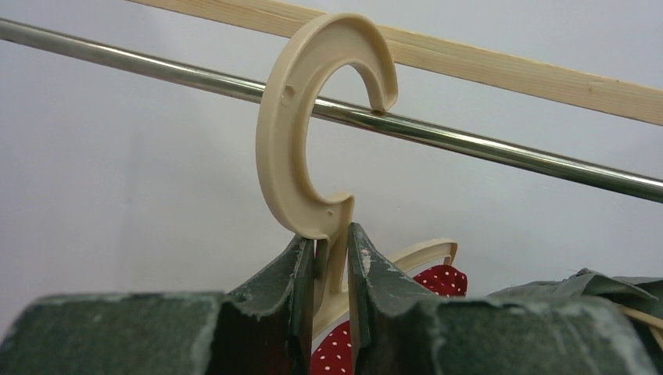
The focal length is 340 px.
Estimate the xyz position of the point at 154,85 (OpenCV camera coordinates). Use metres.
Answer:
(-0.207, -0.117, 0.380)

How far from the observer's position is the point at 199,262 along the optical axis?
41.4 centimetres

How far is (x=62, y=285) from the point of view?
1.405ft

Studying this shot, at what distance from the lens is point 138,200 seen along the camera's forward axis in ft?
1.321

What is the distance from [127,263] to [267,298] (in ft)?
1.415

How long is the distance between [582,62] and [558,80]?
0.298 meters

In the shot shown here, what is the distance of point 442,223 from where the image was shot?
397 millimetres

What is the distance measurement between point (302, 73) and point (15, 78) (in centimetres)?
46.2

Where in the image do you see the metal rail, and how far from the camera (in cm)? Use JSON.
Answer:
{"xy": [500, 152], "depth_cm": 15.2}

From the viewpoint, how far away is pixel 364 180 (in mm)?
392

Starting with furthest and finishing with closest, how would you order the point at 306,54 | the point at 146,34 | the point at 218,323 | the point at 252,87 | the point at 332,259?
the point at 146,34, the point at 252,87, the point at 332,259, the point at 306,54, the point at 218,323

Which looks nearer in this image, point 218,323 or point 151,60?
point 218,323

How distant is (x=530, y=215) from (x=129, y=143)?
47.5 centimetres

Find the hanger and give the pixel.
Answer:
(283, 133)

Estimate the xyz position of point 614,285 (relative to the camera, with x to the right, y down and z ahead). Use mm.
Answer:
(202, 71, 244)

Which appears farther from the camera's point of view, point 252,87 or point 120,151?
point 120,151

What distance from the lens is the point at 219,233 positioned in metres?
0.406

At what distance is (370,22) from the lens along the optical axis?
4.53 inches

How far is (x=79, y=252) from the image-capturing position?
41.9 centimetres

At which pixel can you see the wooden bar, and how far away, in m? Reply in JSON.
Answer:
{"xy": [508, 70], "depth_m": 0.140}
